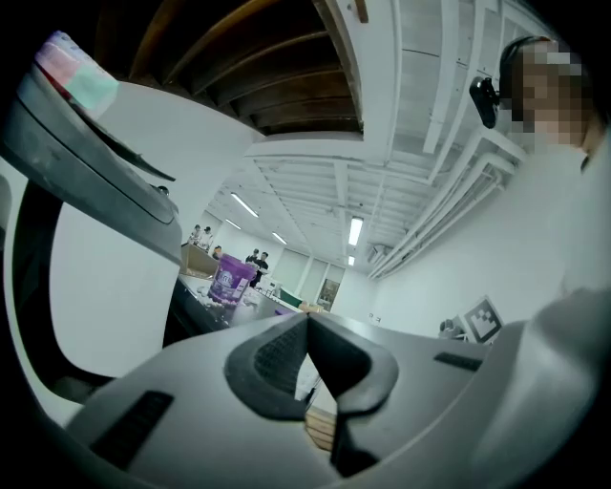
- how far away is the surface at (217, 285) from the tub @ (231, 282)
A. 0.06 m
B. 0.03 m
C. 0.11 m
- A. 0.06 m
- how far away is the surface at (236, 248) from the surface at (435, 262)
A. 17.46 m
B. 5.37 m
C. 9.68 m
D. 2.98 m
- B. 5.37 m
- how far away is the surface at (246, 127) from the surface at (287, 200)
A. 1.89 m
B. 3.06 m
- A. 1.89 m
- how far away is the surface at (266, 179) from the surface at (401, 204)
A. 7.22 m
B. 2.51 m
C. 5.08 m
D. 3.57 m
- B. 2.51 m
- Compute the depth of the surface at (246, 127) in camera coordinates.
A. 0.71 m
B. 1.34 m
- B. 1.34 m
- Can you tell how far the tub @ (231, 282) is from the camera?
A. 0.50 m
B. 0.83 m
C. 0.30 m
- A. 0.50 m
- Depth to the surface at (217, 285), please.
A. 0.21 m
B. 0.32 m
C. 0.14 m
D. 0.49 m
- D. 0.49 m
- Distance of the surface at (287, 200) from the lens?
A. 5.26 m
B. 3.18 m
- B. 3.18 m
